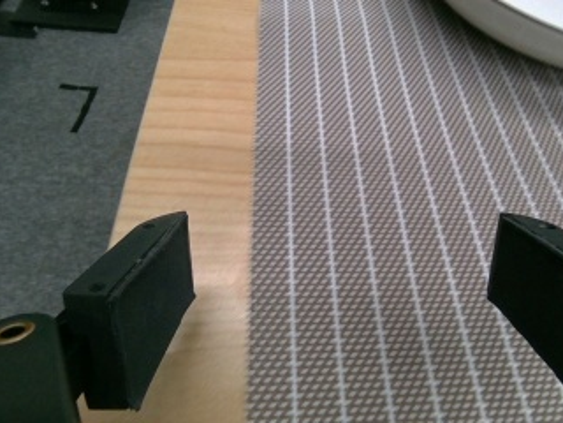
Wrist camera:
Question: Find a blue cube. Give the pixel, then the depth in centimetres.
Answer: I don't see any blue cube in this image.

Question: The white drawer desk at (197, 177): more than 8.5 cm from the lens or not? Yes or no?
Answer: No white drawer desk in view, so I can't say.

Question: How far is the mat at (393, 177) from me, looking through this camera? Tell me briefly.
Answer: The mat at (393, 177) sits about 14 cm away.

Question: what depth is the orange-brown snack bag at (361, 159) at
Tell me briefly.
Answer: The camera can't see the orange-brown snack bag from here.

